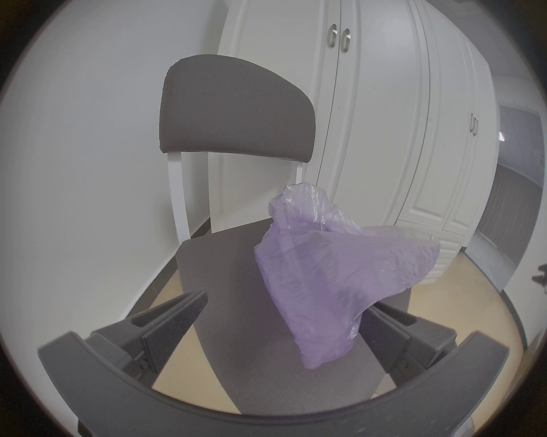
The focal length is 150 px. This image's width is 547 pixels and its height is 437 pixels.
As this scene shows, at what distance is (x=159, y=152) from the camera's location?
18.47 inches

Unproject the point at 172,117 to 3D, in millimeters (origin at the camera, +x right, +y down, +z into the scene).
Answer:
(-154, -155, 170)

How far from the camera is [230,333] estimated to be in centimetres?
13.7

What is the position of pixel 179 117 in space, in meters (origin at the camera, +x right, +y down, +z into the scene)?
(-0.144, -0.157, 0.175)

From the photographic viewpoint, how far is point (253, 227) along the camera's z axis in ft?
1.159

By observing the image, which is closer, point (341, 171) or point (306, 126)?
point (306, 126)

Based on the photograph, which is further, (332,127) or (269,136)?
(332,127)

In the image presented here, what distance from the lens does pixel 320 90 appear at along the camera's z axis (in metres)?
0.359

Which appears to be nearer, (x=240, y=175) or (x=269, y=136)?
(x=269, y=136)

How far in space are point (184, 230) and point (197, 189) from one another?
1.898 ft

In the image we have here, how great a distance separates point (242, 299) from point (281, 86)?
42.5 centimetres

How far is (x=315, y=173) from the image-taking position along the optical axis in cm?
48.5

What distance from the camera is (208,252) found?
25.7 centimetres

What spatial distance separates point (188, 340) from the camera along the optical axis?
40.3cm

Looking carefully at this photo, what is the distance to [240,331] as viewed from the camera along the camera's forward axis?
0.142 meters

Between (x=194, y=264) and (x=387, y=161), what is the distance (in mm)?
652

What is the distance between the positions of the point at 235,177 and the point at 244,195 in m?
0.072

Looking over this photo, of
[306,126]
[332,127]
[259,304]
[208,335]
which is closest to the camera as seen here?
[208,335]

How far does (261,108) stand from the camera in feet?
0.838

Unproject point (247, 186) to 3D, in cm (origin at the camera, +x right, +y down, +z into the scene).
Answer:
(-9.1, -11.8, 51.4)

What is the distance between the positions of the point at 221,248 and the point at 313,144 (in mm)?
375

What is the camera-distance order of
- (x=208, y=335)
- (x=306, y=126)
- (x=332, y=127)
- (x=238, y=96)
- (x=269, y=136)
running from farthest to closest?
(x=332, y=127), (x=306, y=126), (x=269, y=136), (x=238, y=96), (x=208, y=335)

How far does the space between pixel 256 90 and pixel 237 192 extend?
348mm
